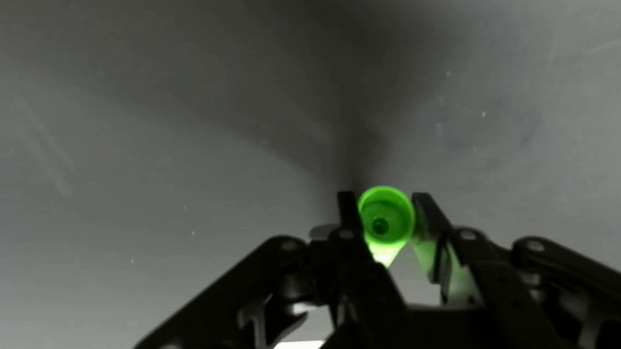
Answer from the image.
the spot at pixel x=57, y=9 distance from viewpoint: 12.9 cm
the spot at pixel x=22, y=105 distance from viewpoint: 15.8 cm
the spot at pixel x=96, y=280 distance from viewpoint: 28.1 cm
the spot at pixel x=620, y=62 distance from viewpoint: 15.2 cm
the spot at pixel x=304, y=276 distance from viewpoint: 11.7 cm
